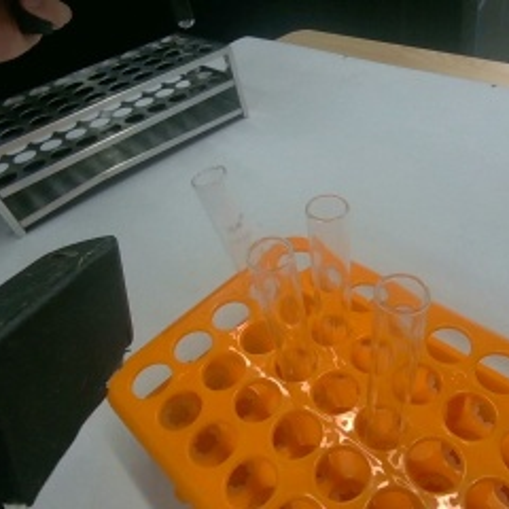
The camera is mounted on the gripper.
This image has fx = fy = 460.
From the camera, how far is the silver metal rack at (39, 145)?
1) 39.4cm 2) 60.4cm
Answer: 1
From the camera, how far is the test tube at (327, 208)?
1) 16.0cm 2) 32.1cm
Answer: 1
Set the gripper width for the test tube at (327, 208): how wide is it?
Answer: 1.4cm
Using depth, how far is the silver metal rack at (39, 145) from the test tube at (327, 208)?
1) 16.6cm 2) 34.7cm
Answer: 2
